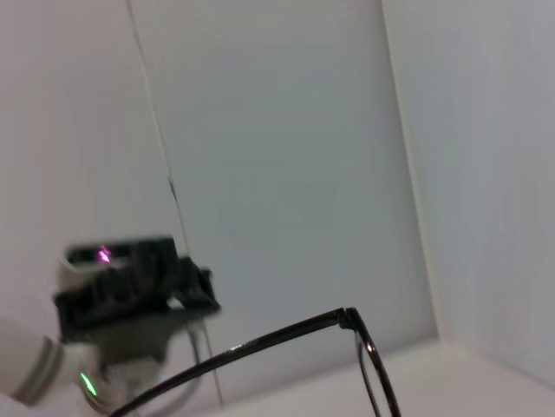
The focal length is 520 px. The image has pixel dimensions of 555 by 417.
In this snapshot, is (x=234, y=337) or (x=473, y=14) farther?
(x=234, y=337)

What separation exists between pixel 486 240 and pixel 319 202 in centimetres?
26.6

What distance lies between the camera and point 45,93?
716mm

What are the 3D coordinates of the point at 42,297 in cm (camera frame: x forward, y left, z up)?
(76.8, 34.8, -12.7)

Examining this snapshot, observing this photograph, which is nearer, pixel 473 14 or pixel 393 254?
pixel 473 14

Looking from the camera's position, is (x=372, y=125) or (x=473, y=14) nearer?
(x=473, y=14)

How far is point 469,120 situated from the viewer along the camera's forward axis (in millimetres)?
680

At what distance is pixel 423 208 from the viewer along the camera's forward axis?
838mm

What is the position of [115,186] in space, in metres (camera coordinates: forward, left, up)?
(0.772, 0.245, 0.034)

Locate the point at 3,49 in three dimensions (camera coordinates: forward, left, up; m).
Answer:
(0.696, 0.368, 0.210)

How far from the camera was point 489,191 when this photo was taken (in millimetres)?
675

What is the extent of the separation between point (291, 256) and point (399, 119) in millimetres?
282

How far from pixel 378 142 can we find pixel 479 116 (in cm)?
22.1

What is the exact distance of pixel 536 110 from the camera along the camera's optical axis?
570 mm

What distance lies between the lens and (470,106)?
2.205ft

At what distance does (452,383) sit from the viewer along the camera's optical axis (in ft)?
2.34

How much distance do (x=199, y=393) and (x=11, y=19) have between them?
59.5cm

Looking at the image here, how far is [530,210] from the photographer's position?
614 millimetres

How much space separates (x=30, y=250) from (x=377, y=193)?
53.8 cm

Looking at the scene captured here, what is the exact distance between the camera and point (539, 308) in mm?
638

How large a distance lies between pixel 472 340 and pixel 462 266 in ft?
0.40
